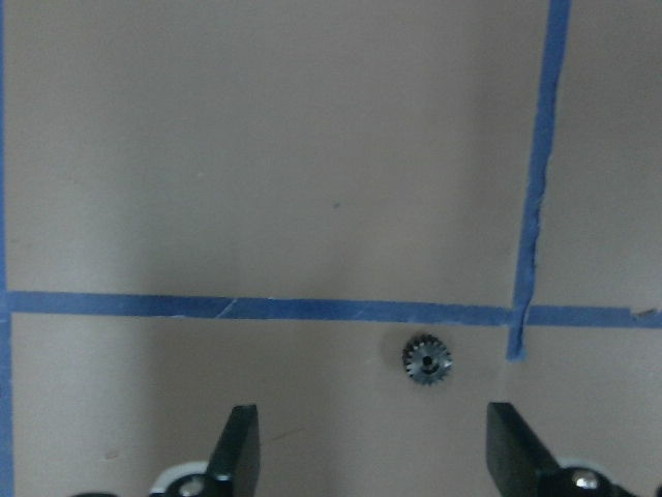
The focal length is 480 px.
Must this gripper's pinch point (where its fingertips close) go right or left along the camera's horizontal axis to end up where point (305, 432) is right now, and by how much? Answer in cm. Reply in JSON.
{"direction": "left", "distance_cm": 2.6}

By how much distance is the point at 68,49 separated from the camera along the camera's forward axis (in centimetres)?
20.6

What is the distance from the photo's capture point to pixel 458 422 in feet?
0.776

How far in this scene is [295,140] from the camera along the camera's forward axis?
0.706 ft

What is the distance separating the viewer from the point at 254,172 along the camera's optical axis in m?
0.216

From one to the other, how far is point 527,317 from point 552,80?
11.1cm

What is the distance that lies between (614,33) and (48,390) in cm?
30.9

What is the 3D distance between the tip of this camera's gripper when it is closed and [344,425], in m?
0.079

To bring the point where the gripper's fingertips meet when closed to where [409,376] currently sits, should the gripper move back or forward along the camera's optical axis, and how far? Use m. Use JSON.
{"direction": "forward", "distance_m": 0.070}

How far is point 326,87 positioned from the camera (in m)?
0.213

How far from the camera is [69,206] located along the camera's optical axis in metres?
0.214

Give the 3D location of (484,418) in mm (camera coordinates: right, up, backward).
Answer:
(74, -85, -237)

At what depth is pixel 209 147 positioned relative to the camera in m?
0.214

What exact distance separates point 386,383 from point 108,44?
0.198 meters

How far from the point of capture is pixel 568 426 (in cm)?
24.0

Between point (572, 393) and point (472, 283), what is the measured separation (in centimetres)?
7.8

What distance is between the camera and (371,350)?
0.753 feet

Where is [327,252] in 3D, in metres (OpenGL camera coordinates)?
(-0.004, -0.002, -0.222)

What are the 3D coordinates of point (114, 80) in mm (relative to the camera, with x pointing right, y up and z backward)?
(-96, 73, -208)

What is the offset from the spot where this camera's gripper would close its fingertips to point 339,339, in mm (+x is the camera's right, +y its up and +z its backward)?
(-10, 15, -67)

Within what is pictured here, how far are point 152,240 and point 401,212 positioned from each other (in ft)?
0.376

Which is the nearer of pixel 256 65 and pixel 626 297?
pixel 256 65

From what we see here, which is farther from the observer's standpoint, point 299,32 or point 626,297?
point 626,297

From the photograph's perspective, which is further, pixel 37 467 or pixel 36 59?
pixel 37 467

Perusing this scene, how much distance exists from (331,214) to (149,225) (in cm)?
8.3
